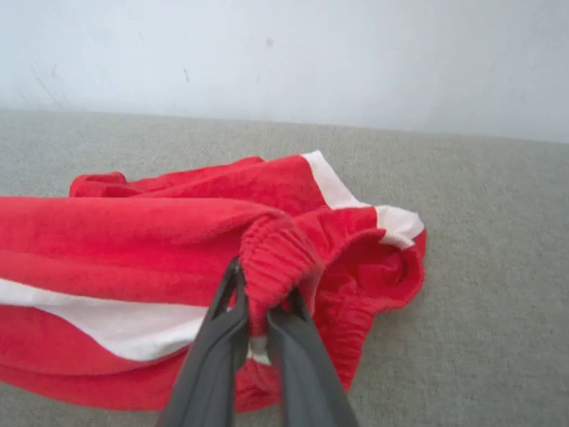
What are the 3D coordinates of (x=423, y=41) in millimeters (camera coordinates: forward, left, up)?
(409, -158, 196)

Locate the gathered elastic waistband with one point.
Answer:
[277,258]

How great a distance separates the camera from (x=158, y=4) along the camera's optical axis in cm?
42.2

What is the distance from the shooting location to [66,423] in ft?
0.545

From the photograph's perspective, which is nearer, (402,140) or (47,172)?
(47,172)

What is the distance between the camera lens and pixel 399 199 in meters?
0.283

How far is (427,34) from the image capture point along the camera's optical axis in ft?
1.321

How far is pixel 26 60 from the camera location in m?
0.510

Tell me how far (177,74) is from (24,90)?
29.9cm

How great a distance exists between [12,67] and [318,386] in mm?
699

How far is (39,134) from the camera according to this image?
36.6 centimetres

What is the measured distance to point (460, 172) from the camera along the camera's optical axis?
318 mm

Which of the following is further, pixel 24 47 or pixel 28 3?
pixel 24 47

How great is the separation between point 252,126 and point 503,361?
301 mm

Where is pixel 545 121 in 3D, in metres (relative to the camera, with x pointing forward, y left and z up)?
(0.451, -0.326, 0.116)

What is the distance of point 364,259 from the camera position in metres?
0.217

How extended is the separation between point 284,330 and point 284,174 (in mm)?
179

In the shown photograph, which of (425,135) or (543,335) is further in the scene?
(425,135)
